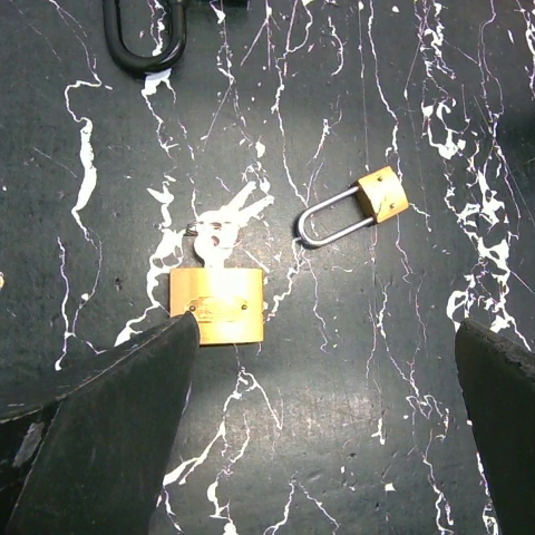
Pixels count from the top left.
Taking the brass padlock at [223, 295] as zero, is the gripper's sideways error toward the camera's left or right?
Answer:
Right.
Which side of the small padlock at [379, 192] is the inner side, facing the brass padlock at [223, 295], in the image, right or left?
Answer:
Left.
